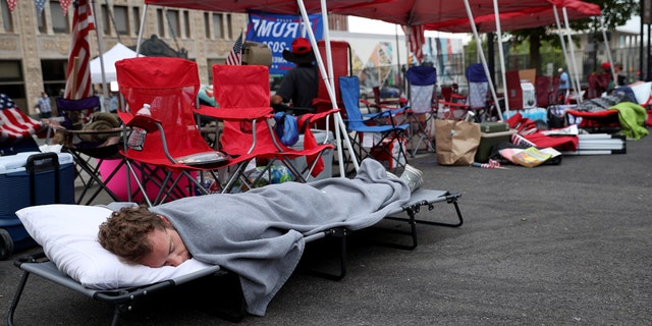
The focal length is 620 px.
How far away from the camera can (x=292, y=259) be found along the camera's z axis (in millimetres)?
2988

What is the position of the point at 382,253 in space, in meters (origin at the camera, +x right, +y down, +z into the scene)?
(0.35, 0.56, 3.83)

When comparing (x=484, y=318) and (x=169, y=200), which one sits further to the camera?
(x=169, y=200)

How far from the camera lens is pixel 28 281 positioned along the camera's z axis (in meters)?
3.46

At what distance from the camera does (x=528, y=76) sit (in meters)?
14.2

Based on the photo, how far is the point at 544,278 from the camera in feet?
10.6

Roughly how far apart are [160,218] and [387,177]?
1.77m

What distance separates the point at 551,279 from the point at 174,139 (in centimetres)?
321

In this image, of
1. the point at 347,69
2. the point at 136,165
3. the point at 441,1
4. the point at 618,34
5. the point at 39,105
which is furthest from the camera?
the point at 618,34

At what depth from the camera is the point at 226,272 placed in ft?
8.94

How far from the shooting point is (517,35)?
75.8 feet

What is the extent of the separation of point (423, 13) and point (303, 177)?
756 cm

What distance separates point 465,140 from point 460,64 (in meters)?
18.8

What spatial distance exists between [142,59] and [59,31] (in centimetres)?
3157

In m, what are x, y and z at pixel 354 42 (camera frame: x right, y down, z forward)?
(1.78, -7.69, 39.22)

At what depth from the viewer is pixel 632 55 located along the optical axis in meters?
25.7

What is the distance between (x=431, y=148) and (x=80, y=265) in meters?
7.29

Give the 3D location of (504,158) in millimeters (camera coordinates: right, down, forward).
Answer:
(2207, -57, 7602)

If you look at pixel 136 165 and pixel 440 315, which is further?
pixel 136 165

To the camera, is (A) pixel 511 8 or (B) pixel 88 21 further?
(A) pixel 511 8

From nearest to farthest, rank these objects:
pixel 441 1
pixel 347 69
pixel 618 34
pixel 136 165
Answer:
pixel 136 165 → pixel 347 69 → pixel 441 1 → pixel 618 34

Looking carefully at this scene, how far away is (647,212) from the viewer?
183 inches

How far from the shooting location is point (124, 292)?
239 cm
